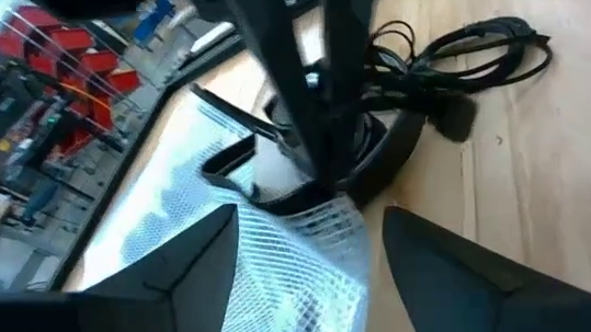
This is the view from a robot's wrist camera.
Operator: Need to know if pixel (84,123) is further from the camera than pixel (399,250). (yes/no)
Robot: yes
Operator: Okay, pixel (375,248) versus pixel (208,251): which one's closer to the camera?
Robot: pixel (208,251)
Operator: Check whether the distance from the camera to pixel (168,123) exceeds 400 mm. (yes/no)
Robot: yes
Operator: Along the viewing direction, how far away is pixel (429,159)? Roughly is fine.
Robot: 225 mm
